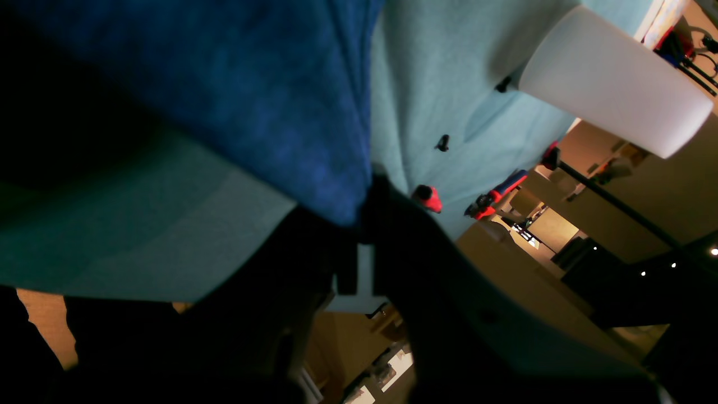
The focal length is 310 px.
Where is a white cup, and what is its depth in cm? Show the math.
Pixel: (611, 79)
Edges: (542, 41), (691, 137)
Apparent size = sqrt((691 - 542)^2 + (137 - 41)^2) = 177 px
Physical size: about 13.8 cm
Distance = focal length * physical size / apparent size = 310 * 13.8 / 177 = 24.2 cm
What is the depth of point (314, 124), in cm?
7.7
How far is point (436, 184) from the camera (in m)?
0.349
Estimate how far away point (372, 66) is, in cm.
14.4
